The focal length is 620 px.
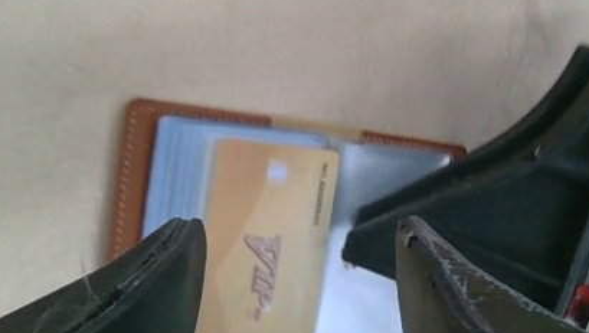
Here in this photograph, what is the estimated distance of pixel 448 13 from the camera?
0.951 ft

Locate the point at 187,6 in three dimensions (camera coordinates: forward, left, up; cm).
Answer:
(22.9, 3.9, 5.9)

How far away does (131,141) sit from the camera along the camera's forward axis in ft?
0.734

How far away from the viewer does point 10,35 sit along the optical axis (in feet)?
0.664

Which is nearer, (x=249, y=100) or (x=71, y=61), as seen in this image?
(x=71, y=61)

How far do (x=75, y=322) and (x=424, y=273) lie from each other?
0.055 m

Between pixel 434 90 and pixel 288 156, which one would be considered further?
pixel 434 90

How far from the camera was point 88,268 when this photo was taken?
22.4 cm

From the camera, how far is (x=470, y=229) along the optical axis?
0.223 m

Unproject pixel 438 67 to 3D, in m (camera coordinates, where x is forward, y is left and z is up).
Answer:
(0.291, -0.069, 0.048)

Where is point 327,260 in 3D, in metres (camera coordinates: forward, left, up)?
(0.261, -0.014, -0.039)

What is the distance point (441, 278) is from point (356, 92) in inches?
6.94

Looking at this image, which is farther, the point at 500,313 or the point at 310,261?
the point at 310,261

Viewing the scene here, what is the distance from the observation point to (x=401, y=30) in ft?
0.911

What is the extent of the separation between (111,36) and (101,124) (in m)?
0.031

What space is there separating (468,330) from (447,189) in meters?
0.151

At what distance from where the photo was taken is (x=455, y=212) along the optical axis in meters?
0.224

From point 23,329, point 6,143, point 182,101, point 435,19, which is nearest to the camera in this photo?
point 23,329

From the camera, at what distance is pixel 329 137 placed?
0.264 m

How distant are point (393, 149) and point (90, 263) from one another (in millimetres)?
134

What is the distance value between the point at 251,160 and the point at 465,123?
12.4cm

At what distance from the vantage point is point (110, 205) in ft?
0.738

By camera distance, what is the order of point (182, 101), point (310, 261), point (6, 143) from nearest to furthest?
1. point (6, 143)
2. point (182, 101)
3. point (310, 261)
